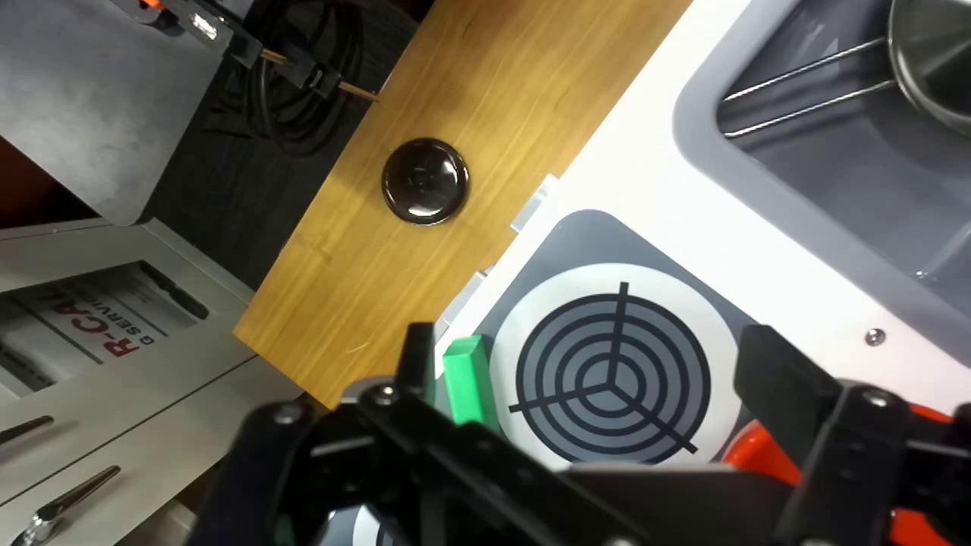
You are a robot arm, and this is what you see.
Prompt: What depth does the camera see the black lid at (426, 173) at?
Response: 0.776 m.

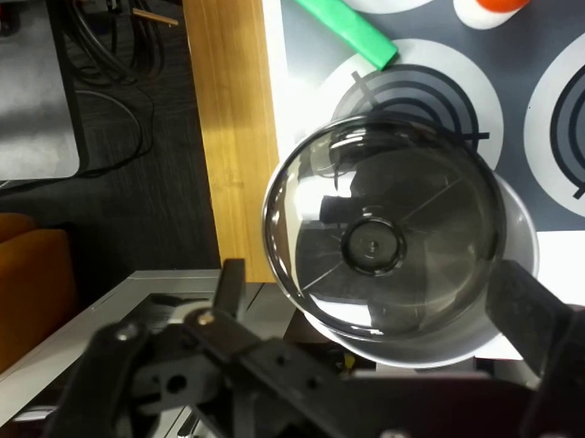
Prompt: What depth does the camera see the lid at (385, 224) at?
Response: 0.200 m.

